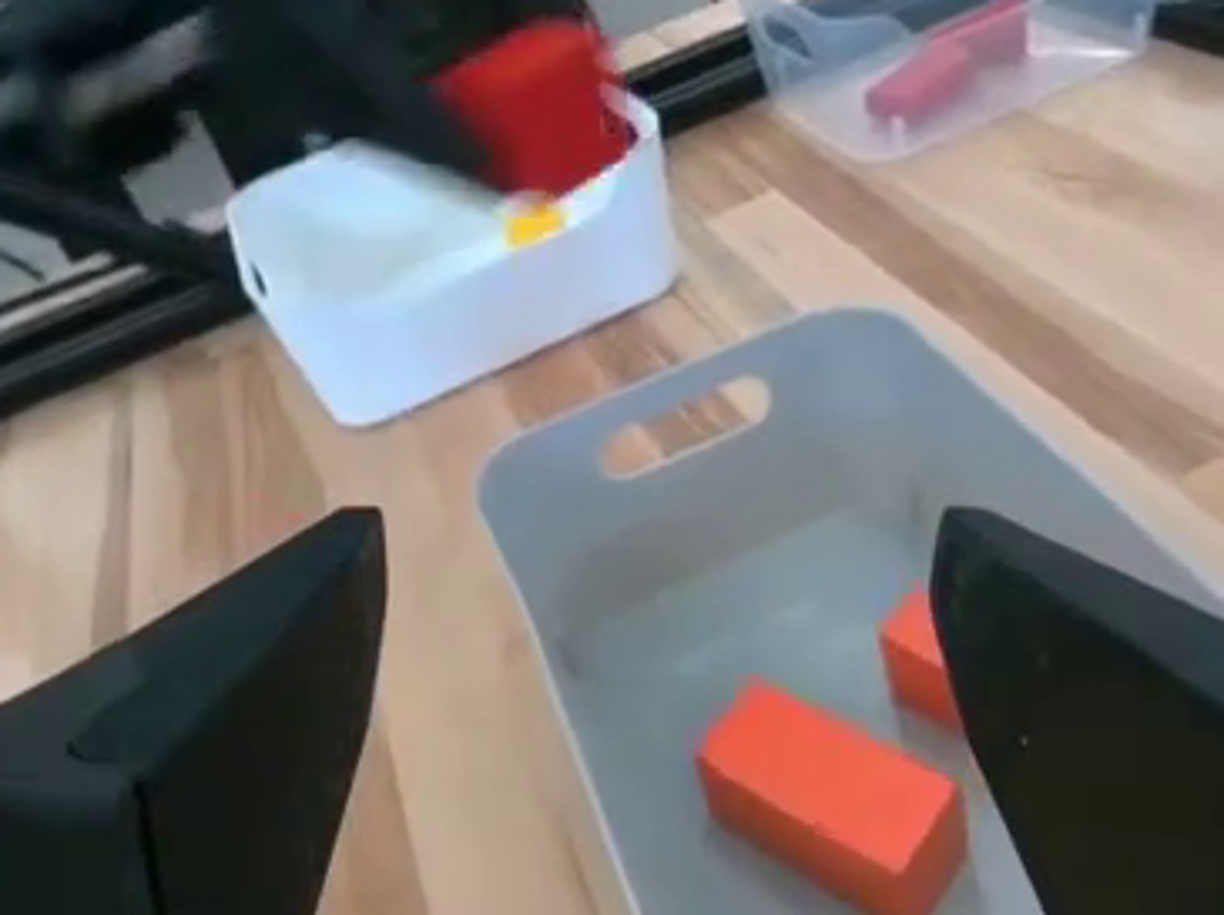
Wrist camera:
breadth of the block near (819, 789): 39 millimeters.
the block near (819, 789) z distance from camera: 262 millimeters.
the block near (819, 789) measured length: 66 millimeters.
